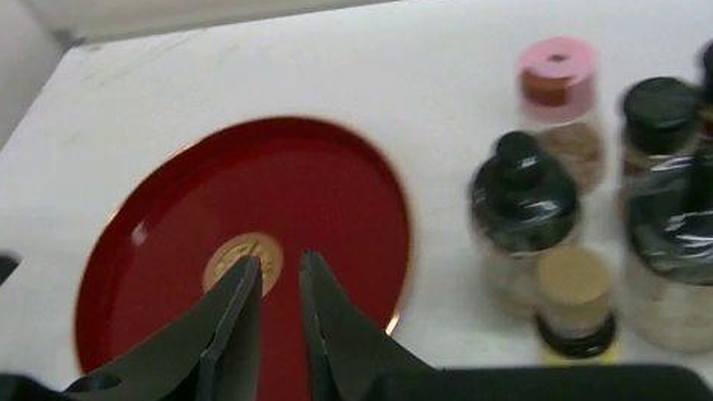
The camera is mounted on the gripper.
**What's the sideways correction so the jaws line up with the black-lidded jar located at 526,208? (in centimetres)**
Right: 12 centimetres

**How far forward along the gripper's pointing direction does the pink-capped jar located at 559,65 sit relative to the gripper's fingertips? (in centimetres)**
21 centimetres

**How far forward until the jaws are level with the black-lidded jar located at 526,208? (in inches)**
4 inches

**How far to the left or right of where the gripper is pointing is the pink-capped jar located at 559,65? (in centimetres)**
Right: 17 centimetres

